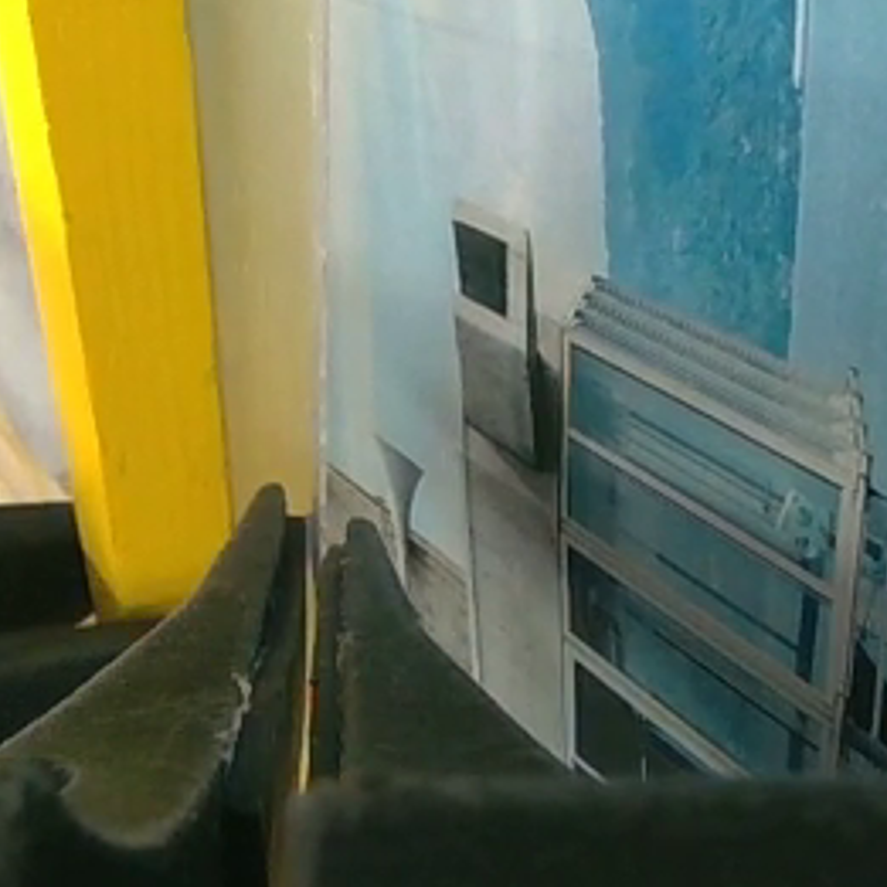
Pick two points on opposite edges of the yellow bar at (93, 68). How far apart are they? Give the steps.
Physical span ~ 2.4 cm
Edges: (3, 81), (188, 56)
Span in pixels = sqrt((188 - 3)**2 + (81 - 56)**2) = 187 px
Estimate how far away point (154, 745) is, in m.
0.082
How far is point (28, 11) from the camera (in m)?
0.159
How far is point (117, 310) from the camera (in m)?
0.185
